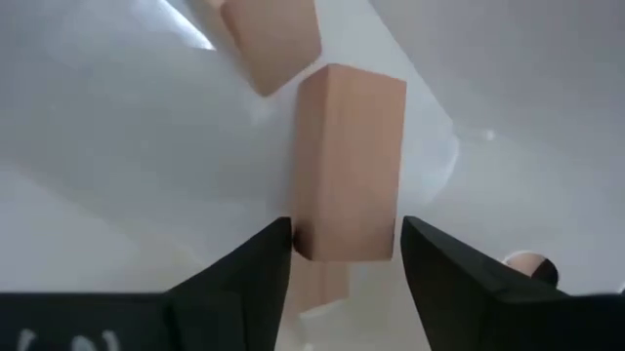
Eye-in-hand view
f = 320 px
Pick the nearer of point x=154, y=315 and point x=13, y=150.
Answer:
Point x=154, y=315.
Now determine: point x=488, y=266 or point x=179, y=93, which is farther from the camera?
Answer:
Point x=179, y=93.
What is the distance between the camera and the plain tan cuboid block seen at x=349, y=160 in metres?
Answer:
0.096 meters.
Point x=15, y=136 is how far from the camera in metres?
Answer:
0.097 meters.
